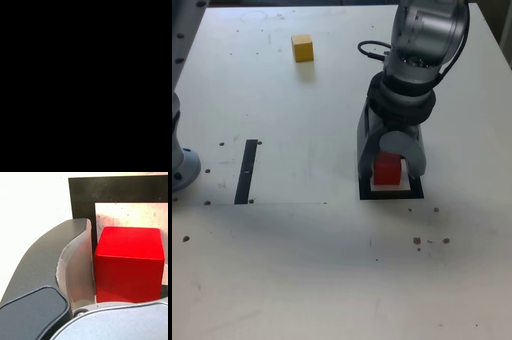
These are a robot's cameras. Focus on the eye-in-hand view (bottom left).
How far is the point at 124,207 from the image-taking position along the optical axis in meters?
0.143

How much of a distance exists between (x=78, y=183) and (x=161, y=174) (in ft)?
0.180

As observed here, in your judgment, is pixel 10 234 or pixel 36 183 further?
pixel 10 234

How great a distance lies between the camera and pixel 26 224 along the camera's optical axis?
0.170m

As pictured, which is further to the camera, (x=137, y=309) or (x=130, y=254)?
(x=130, y=254)

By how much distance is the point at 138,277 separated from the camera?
0.408 ft

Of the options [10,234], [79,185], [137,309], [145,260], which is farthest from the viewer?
[10,234]

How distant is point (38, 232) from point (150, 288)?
9.8cm

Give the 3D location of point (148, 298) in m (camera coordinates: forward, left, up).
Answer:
(0.130, -0.040, -0.027)

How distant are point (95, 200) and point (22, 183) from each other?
0.056m

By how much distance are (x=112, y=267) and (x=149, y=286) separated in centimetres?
2.5

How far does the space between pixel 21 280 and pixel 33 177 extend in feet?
0.306

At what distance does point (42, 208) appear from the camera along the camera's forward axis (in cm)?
15.8

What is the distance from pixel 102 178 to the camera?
136mm

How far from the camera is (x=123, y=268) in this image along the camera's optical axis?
4.87 inches

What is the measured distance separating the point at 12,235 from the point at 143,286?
11.8 cm

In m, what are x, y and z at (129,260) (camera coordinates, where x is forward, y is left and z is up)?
(0.120, -0.026, -0.003)

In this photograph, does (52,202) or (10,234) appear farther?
(10,234)

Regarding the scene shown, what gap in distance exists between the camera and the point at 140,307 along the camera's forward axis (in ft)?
0.205

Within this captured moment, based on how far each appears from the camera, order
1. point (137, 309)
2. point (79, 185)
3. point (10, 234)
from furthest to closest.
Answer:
1. point (10, 234)
2. point (79, 185)
3. point (137, 309)

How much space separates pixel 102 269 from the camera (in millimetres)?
128

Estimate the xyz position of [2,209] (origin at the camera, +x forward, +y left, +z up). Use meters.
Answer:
(0.168, 0.067, 0.038)

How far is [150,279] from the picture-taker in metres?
0.123
